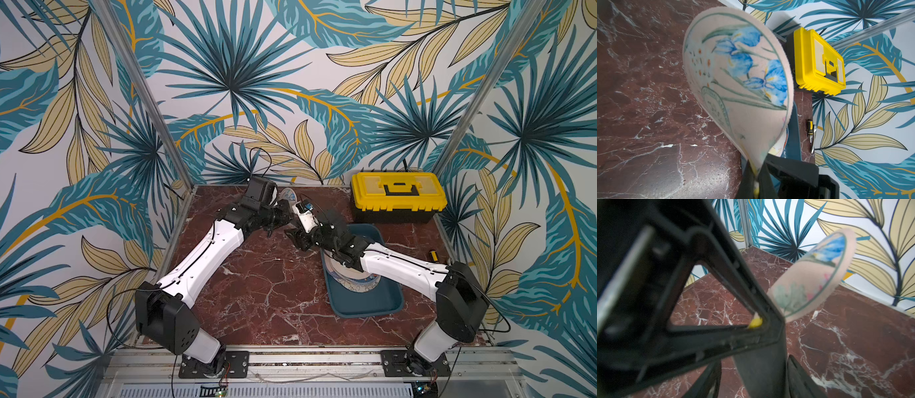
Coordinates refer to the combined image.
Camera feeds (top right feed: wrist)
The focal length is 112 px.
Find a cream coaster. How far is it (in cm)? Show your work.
Position in the image: (738, 72)
Endpoints: (696, 16), (784, 132)
Size in pixels = √((784 − 696)² + (132 − 16)²) = 146 px
Physical size ≈ 9.8 cm
Depth = focal length × physical size ÷ size in pixels = 112 × 9.8 ÷ 146 = 7.5 cm
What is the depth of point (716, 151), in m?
0.311
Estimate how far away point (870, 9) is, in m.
0.442
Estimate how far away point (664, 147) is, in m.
0.245
